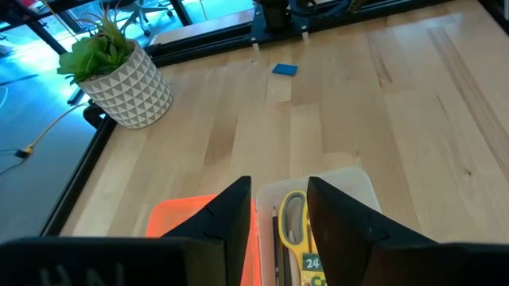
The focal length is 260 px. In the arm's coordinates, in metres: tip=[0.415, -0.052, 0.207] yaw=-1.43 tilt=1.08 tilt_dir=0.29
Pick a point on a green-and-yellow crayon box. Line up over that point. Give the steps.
Green-and-yellow crayon box: pixel (312, 269)
Going straight down, the gripper lands: below the picture
Gap right in the picture: about -0.005 m
Gap up in the picture: about 0.013 m
Picture right, in the arm's axes = (cos(yaw), sin(yaw)) = (cos(-1.43), sin(-1.43)) = (0.140, -0.990)
Picture up, in the arm's axes = (-sin(yaw), cos(yaw)) = (0.990, 0.140)
Move = gap right * picture right + gap up * picture up = -0.005 * (0.140, -0.990) + 0.013 * (0.990, 0.140) = (0.012, 0.007) m
New position = tip + move = (0.415, -0.052) + (0.012, 0.007) = (0.427, -0.045) m
Distance to move = sqrt(0.012^2 + 0.007^2) = 0.014 m
Lined up before moving (within 0.02 m)? 0.014 < 0.02, so yes
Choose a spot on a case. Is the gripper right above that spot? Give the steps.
Case: pixel (354, 181)
Going straight down, the gripper lands: below the picture
Gap right in the picture: about 0.056 m
Gap up in the picture: about 0.110 m
Picture right, in the arm's axes = (cos(yaw), sin(yaw)) = (cos(-1.43), sin(-1.43)) = (0.140, -0.990)
Picture up, in the arm's axes = (-sin(yaw), cos(yaw)) = (0.990, 0.140)
Move = gap right * picture right + gap up * picture up = 0.056 * (0.140, -0.990) + 0.110 * (0.990, 0.140) = (0.117, -0.040) m
New position = tip + move = (0.415, -0.052) + (0.117, -0.040) = (0.532, -0.092) m
Distance to move = sqrt(0.117^2 + (-0.040)^2) = 0.124 m
Lined up (within 0.02 m)? 0.124 >= 0.02, so no
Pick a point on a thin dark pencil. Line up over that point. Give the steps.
Thin dark pencil: pixel (276, 238)
Going straight down, the gripper lands: below the picture
Gap right in the picture: about -0.043 m
Gap up in the picture: about 0.058 m
Picture right, in the arm's axes = (cos(yaw), sin(yaw)) = (cos(-1.43), sin(-1.43)) = (0.140, -0.990)
Picture up, in the arm's axes = (-sin(yaw), cos(yaw)) = (0.990, 0.140)
Move = gap right * picture right + gap up * picture up = -0.043 * (0.140, -0.990) + 0.058 * (0.990, 0.140) = (0.051, 0.051) m
New position = tip + move = (0.415, -0.052) + (0.051, 0.051) = (0.466, -0.001) m
Distance to move = sqrt(0.051^2 + 0.051^2) = 0.072 m
Lined up before moving (within 0.02 m)? 0.072 >= 0.02, so no
